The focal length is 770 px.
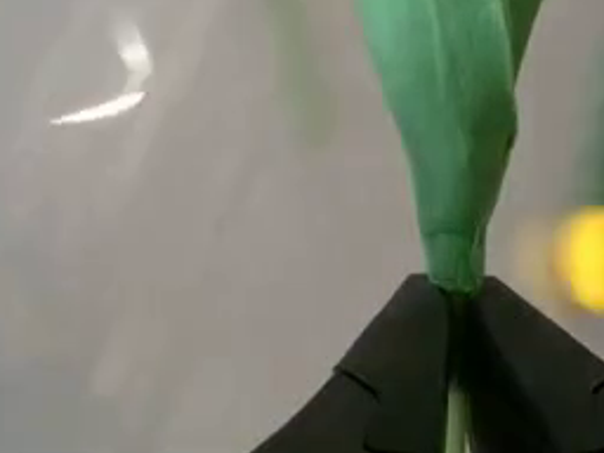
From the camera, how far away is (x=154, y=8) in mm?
272

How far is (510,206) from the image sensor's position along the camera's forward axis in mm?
322

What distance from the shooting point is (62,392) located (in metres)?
0.24

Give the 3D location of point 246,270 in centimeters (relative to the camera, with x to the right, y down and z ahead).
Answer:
(-1.8, 1.5, 27.0)

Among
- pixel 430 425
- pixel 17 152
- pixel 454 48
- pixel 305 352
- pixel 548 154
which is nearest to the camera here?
pixel 430 425

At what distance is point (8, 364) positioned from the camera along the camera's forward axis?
23.7 centimetres

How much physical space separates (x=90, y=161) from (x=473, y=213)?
182 mm

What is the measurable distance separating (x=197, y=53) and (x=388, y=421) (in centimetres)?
22.9

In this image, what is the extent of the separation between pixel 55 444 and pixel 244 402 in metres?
0.06

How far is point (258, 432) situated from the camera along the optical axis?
0.26 meters

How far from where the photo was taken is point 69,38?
258 mm

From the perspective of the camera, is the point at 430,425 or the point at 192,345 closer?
the point at 430,425

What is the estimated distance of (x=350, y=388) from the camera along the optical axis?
0.07 m

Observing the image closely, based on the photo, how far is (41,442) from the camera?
0.780 ft

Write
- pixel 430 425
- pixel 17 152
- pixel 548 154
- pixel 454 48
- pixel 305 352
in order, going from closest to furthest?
pixel 430 425
pixel 454 48
pixel 17 152
pixel 305 352
pixel 548 154

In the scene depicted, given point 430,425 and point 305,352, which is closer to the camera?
point 430,425

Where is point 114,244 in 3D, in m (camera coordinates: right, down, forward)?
(-0.059, 0.005, 0.254)

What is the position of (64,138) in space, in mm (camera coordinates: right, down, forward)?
(-75, -29, 253)

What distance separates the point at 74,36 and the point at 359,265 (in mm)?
128

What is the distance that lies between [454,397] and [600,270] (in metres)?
0.24

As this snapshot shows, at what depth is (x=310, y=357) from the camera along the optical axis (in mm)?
275

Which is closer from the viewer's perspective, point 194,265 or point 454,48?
point 454,48

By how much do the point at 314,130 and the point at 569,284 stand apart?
5.18 inches
